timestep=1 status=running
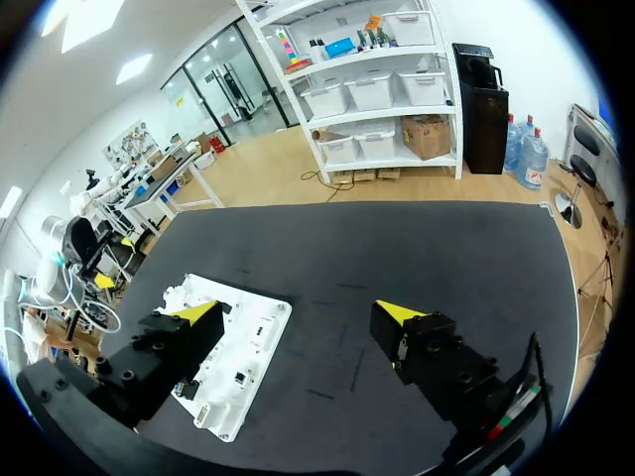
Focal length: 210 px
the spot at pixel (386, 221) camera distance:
35 centimetres
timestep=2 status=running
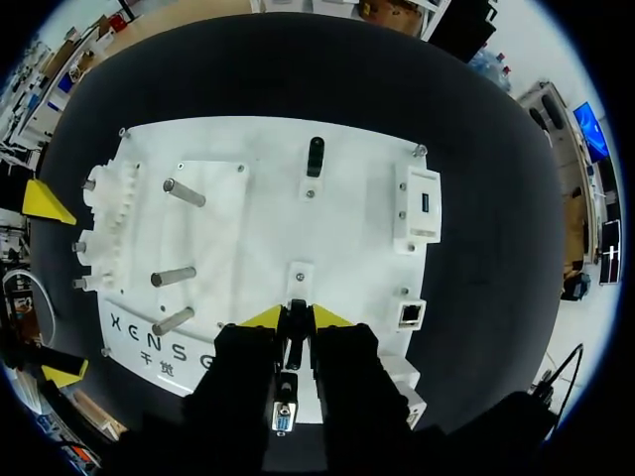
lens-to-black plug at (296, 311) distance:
11 centimetres
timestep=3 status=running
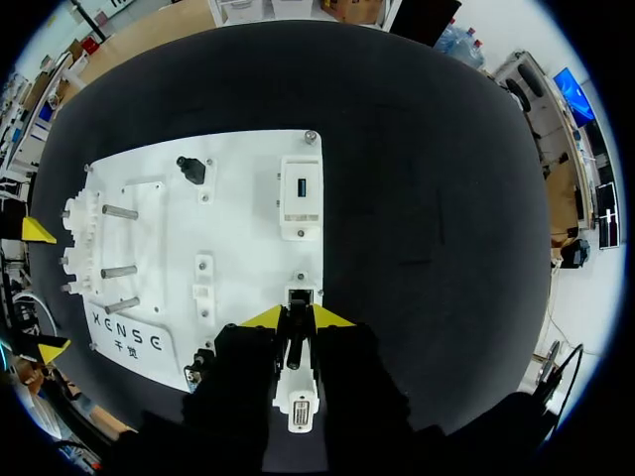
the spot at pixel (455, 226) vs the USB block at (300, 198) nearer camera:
The USB block at (300, 198)
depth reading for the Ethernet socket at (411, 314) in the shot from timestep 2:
12 centimetres
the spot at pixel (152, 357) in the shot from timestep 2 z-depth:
12 centimetres
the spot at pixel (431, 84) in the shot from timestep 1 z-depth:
82 centimetres
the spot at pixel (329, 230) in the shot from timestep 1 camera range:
39 centimetres
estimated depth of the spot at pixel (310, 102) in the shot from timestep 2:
15 centimetres
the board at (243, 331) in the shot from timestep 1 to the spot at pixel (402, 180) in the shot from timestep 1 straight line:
146 centimetres
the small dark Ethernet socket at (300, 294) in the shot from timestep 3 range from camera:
14 centimetres
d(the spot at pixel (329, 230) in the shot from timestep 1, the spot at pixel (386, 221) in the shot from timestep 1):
11 centimetres
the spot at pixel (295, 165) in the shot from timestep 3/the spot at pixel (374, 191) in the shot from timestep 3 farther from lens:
The spot at pixel (374, 191) in the shot from timestep 3
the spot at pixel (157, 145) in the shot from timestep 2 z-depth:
14 centimetres
